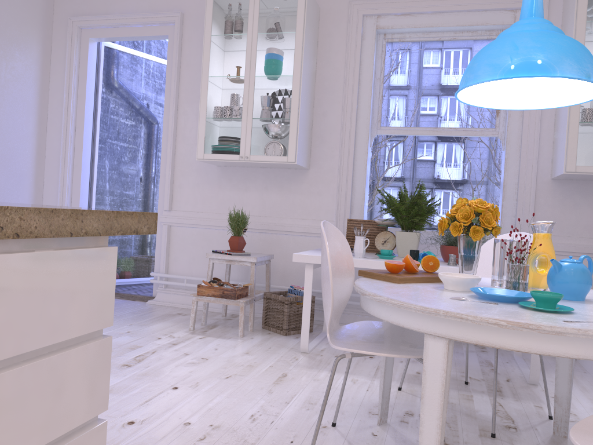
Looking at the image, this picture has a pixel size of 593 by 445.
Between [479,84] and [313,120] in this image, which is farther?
[313,120]

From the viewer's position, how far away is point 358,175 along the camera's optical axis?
4.11 meters

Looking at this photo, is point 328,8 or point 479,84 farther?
point 328,8

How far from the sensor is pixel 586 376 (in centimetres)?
308

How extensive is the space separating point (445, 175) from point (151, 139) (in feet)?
13.0

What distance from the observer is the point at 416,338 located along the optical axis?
1867 millimetres

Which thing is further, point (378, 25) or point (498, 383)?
point (378, 25)

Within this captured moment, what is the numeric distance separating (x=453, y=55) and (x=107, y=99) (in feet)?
10.8

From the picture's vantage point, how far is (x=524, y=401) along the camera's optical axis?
8.41ft

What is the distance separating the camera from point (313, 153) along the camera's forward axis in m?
4.17

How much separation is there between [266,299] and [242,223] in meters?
0.59

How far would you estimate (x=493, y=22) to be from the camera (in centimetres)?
384

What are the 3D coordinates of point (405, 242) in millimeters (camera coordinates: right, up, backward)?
(722, -132, -3397)

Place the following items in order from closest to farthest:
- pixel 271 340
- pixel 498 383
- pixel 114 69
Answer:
pixel 498 383, pixel 271 340, pixel 114 69

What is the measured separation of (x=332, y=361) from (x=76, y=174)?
10.4 ft

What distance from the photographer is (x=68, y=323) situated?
829mm

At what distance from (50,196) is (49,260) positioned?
14.9 feet

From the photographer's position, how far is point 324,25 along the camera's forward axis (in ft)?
13.6

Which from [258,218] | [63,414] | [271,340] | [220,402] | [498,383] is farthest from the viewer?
[258,218]

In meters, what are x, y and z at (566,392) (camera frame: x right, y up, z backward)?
(1.12, -0.71, -2.14)

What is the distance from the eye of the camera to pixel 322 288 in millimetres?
1756

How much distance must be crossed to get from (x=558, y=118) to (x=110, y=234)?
3.51 meters

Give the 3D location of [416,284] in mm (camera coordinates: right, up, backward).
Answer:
(441, -229, -1887)
